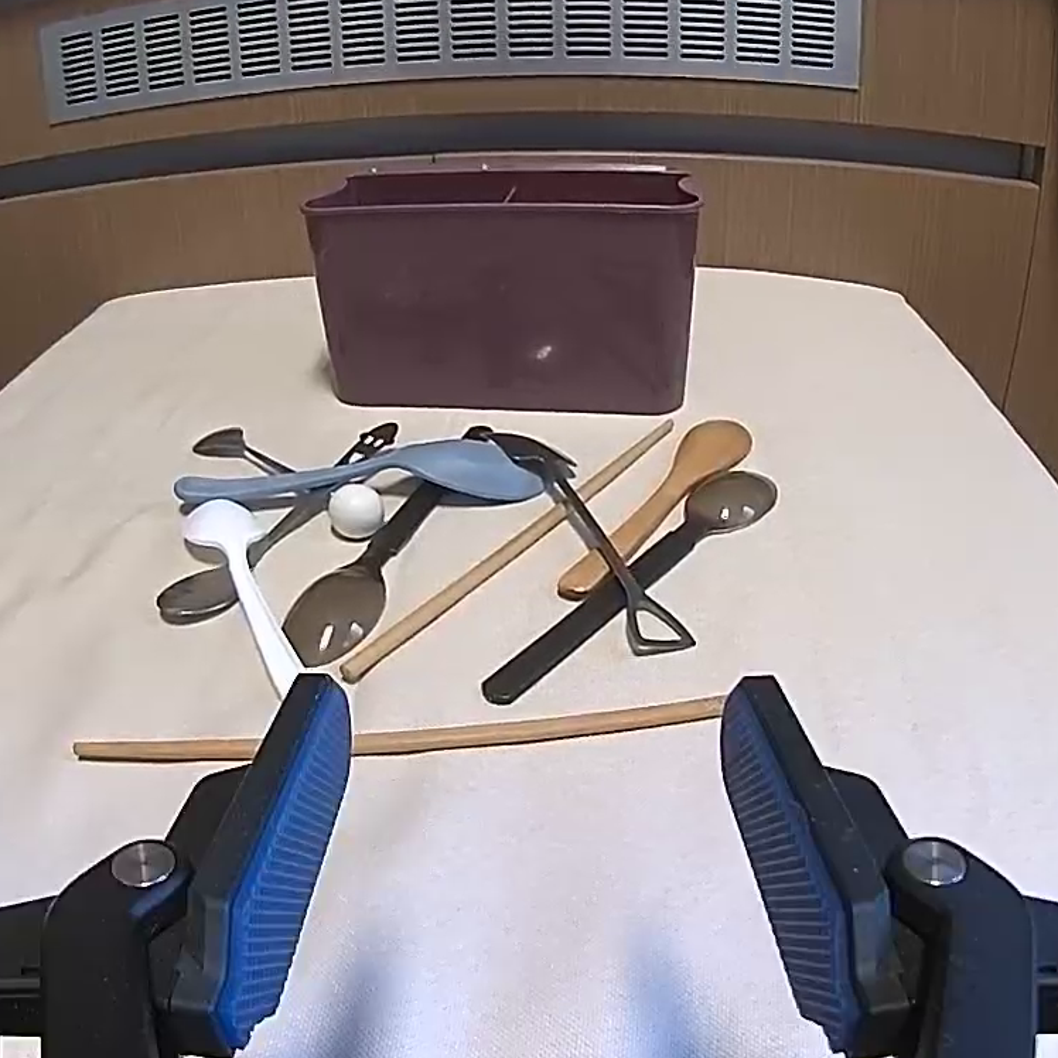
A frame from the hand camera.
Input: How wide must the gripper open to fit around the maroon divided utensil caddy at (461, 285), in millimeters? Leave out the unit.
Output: 179
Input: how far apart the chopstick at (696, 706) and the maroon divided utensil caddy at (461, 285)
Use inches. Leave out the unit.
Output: 9.0
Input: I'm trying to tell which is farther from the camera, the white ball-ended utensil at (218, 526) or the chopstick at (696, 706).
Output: white ball-ended utensil
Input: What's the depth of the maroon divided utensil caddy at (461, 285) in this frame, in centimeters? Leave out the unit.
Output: 40.0
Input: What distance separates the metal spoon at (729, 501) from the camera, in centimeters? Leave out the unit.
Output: 35.3
